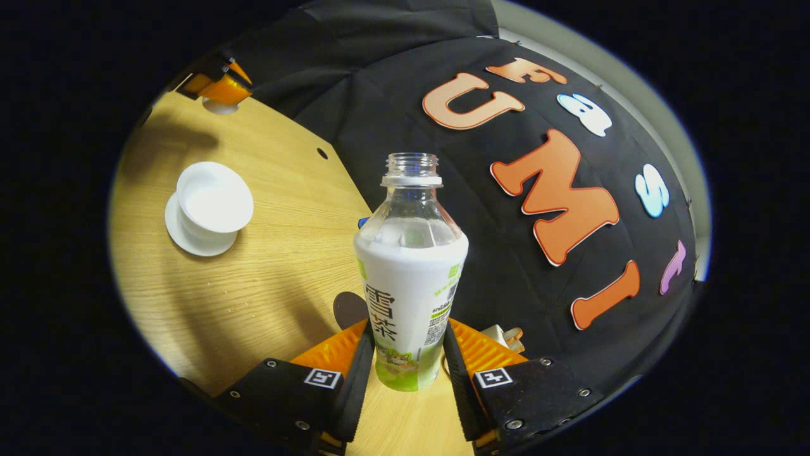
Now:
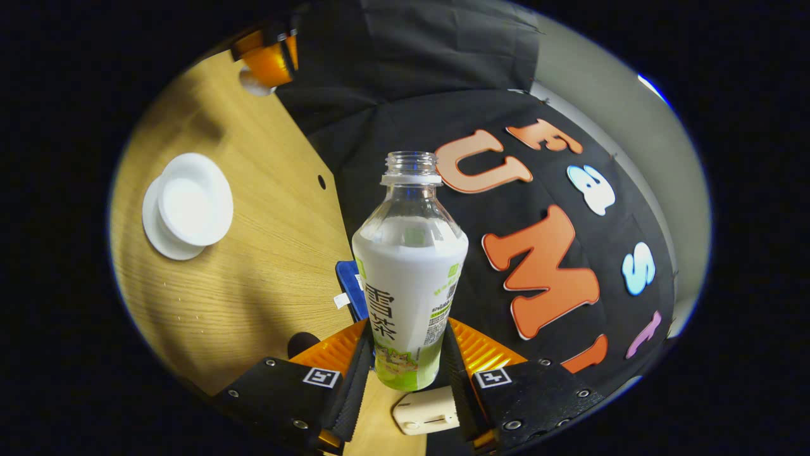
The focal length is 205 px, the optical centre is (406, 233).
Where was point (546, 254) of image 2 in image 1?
[556, 176]
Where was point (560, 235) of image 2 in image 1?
[566, 156]
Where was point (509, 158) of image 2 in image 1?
[496, 93]
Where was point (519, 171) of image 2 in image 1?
[509, 102]
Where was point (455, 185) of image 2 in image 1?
[450, 124]
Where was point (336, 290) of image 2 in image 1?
hidden
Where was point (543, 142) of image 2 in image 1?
[526, 76]
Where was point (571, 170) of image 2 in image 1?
[561, 98]
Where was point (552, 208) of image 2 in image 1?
[551, 131]
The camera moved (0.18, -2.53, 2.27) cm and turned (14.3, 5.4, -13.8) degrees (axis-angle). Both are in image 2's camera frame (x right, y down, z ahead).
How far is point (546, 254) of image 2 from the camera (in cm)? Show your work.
Match in image 1: (556, 176)
Lens distortion: too large to triangulate
Estimated depth ≈ 46.0 cm
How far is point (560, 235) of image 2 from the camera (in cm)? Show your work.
Match in image 1: (566, 156)
Lens distortion: too large to triangulate
Estimated depth ≈ 47.1 cm
